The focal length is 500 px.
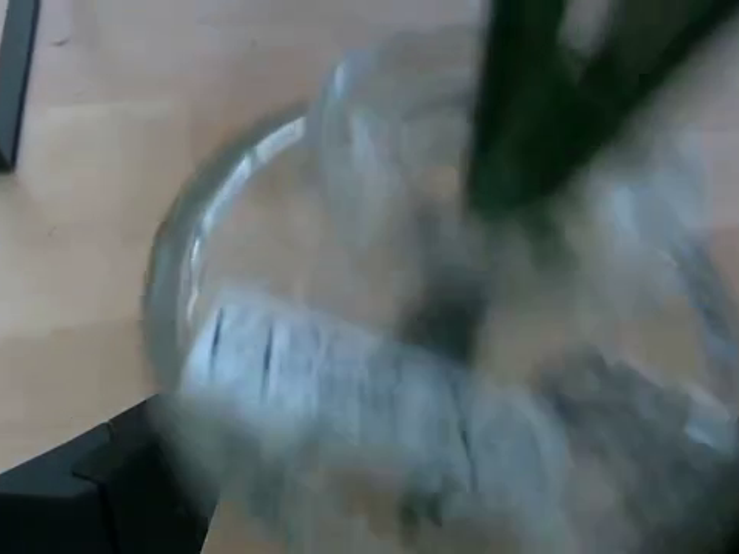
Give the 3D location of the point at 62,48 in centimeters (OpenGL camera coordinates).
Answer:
(-12.3, 9.1, -19.2)

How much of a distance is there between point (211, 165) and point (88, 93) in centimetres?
6.2

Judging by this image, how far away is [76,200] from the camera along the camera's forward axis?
15.4cm

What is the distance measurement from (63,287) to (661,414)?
0.15 m

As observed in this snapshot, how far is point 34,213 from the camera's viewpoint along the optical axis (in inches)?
5.91

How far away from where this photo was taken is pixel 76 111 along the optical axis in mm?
175

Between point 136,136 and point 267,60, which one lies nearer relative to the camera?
point 136,136

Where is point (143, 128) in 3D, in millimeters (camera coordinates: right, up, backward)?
(-81, 53, -175)

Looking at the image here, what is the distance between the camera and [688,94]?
21.8 cm

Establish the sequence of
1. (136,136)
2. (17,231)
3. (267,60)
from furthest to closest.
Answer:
(267,60)
(136,136)
(17,231)

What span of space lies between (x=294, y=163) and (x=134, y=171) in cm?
5.4

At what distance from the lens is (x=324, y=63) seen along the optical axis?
0.20m

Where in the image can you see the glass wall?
[311, 383]

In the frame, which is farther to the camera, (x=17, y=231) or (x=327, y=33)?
(x=327, y=33)

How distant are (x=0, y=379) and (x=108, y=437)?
3.12 inches

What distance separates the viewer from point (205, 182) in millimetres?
162

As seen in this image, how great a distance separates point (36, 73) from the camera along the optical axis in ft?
0.60

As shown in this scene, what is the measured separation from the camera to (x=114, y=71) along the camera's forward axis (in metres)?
0.19
